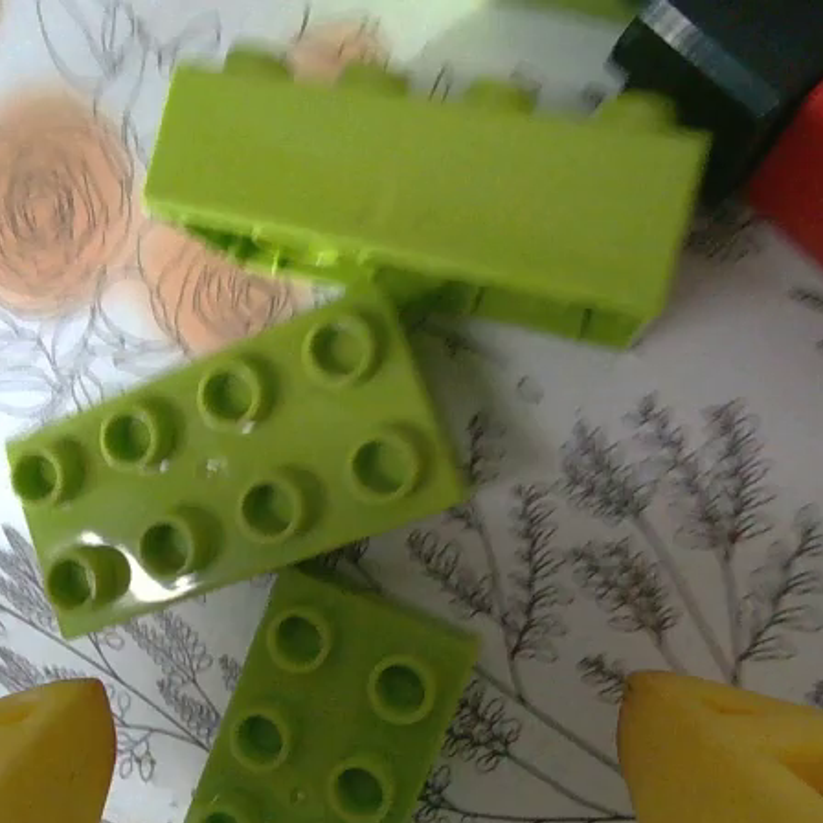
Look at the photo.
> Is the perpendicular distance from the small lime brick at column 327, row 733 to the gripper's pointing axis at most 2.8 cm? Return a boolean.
True
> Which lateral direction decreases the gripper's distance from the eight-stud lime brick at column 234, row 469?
Left.
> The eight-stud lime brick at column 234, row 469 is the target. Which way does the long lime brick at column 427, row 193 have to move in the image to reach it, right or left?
Left.
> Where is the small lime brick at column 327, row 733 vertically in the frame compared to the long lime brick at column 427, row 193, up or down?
Down.
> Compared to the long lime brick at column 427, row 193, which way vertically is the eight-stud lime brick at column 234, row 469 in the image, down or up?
Down.
